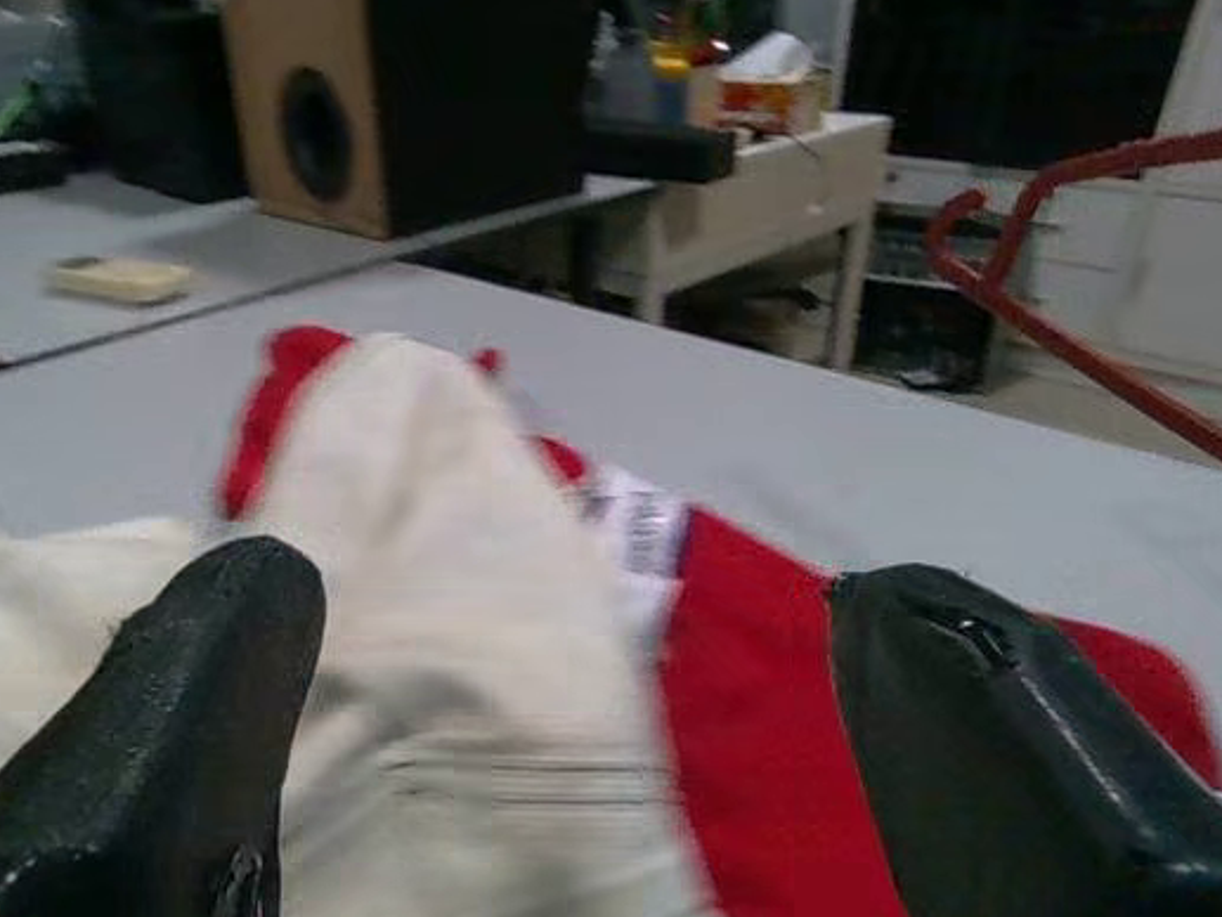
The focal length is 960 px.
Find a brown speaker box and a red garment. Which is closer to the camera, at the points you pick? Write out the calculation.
Brown speaker box: at (410, 86), depth ≈ 81.6 cm
Red garment: at (736, 688), depth ≈ 26.7 cm
Comparison: 26.7 < 81.6
Closer: red garment
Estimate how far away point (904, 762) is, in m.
0.09
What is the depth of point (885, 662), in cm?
8.8
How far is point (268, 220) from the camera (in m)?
0.95
